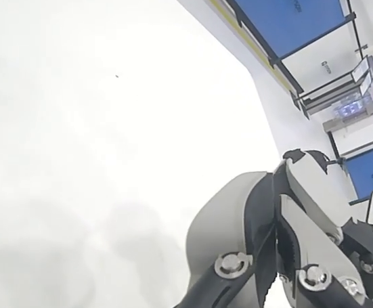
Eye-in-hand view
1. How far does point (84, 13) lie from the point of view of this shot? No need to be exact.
About 0.3 m.
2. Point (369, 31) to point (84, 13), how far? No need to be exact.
About 4.3 m.
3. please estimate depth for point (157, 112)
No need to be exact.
About 0.4 m.
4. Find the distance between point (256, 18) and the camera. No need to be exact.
About 2.3 m.
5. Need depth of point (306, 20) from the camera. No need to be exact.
About 2.3 m.
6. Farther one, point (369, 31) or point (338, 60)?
Point (369, 31).
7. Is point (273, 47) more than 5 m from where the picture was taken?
No.
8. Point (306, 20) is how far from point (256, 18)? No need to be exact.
About 0.4 m.
